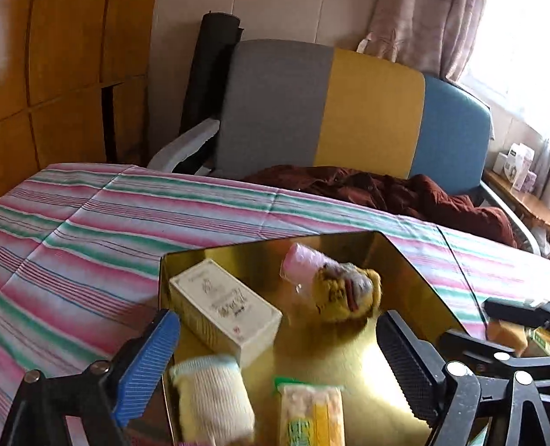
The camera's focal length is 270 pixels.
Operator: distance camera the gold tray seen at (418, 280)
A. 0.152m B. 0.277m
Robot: B
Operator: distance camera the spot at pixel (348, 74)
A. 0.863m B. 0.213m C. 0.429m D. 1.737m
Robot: A
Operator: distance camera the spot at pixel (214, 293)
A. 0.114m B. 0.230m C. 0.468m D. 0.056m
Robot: B
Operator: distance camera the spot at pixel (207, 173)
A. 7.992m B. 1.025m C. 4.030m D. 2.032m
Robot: B
